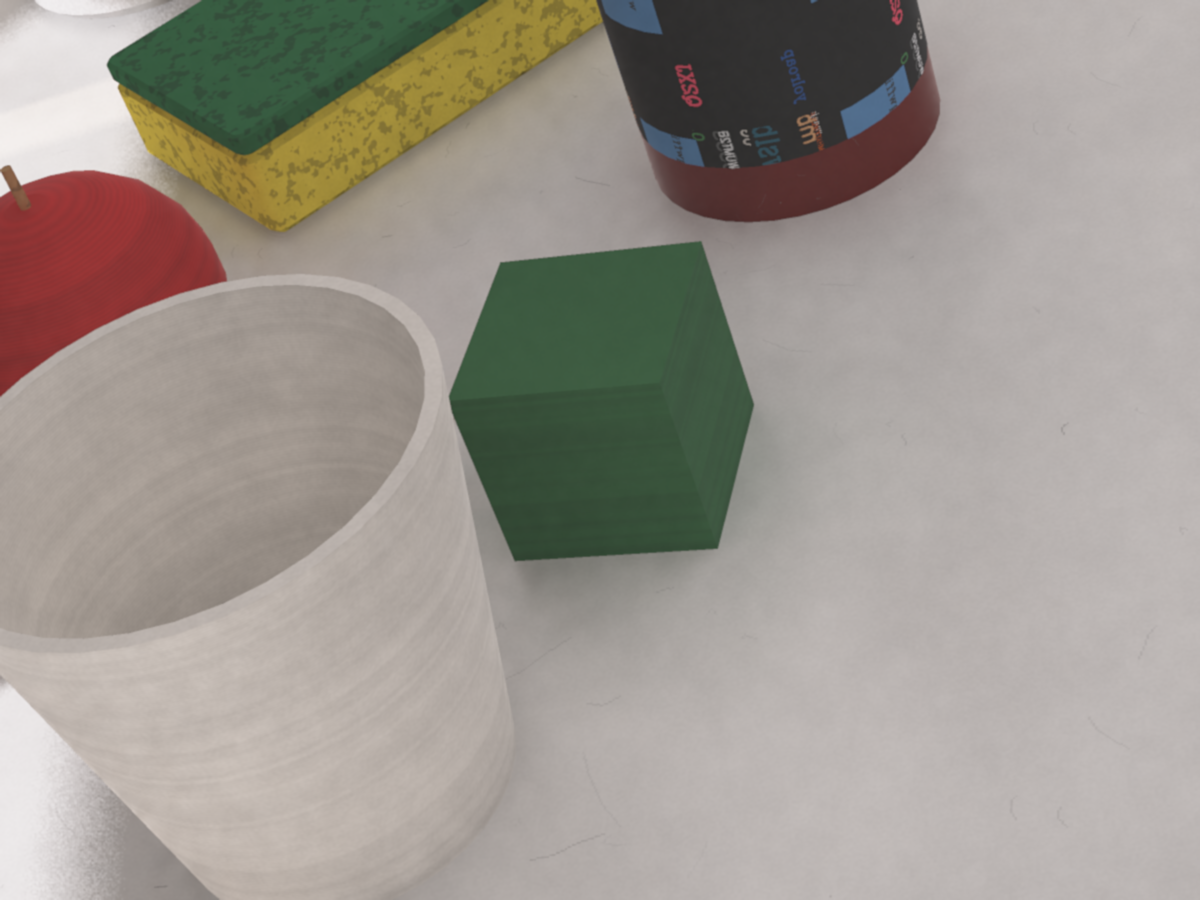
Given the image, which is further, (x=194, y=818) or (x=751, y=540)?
(x=751, y=540)

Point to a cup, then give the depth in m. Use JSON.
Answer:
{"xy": [302, 673], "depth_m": 0.387}

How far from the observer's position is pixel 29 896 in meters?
0.460

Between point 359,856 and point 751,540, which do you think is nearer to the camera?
point 359,856

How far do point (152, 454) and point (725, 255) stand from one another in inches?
6.03

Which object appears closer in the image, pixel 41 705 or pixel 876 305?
pixel 41 705

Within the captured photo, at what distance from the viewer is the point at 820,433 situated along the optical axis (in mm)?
495

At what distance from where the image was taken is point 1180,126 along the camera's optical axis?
0.538 metres

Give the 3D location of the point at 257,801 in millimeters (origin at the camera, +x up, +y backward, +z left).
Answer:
(-57, -406, 56)

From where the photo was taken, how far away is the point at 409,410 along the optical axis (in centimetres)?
43.2

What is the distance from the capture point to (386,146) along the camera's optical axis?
0.616 m

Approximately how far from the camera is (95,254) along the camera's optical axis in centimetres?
52.2

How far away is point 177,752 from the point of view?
0.395 meters

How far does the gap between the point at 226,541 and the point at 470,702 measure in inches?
2.64

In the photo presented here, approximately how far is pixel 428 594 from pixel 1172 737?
0.409 ft

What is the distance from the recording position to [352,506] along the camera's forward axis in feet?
1.506

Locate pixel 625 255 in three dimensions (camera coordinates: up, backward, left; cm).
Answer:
(3.8, -48.6, -0.5)

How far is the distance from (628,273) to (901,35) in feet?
0.339
